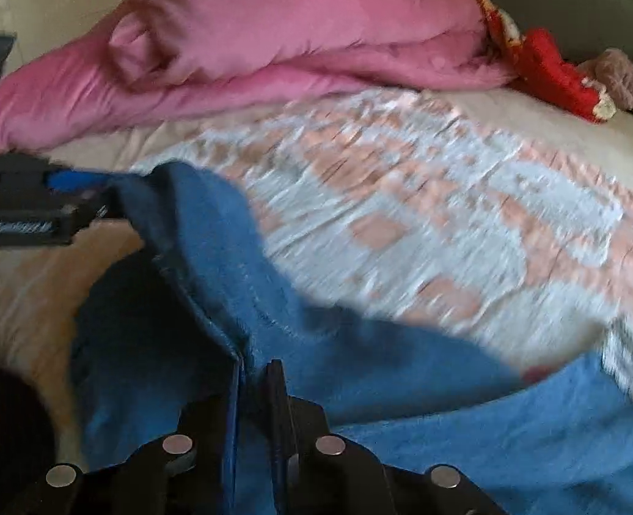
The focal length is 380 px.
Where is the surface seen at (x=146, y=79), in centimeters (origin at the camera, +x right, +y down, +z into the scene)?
(-23.8, -26.9, 46.7)

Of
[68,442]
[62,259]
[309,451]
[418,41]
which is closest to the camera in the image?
[309,451]

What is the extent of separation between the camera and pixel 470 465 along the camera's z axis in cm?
14.7

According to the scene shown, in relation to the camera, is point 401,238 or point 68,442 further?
point 401,238

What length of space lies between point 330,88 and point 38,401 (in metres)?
0.671

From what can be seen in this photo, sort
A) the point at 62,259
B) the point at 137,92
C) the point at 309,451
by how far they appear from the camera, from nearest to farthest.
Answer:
1. the point at 309,451
2. the point at 62,259
3. the point at 137,92

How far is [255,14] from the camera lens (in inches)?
17.19

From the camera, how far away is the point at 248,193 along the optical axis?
377 mm

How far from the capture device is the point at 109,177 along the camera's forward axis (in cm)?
22.9

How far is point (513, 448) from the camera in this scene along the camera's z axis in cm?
15.3

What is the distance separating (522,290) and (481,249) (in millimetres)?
55

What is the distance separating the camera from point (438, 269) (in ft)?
0.977

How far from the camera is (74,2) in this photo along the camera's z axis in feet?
4.753

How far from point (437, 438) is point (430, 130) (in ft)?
1.484

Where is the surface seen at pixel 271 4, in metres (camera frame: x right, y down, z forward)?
(-0.047, -0.356, 0.438)

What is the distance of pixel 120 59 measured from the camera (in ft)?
1.485

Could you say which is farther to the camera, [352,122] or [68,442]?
[352,122]

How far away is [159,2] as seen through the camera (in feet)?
1.429

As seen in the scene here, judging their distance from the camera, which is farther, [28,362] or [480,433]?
[28,362]

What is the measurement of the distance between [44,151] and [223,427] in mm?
669

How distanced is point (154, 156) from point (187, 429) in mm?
459

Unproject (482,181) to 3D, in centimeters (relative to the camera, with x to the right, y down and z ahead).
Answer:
(20.4, -9.2, 41.6)

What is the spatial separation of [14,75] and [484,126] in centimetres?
79.9
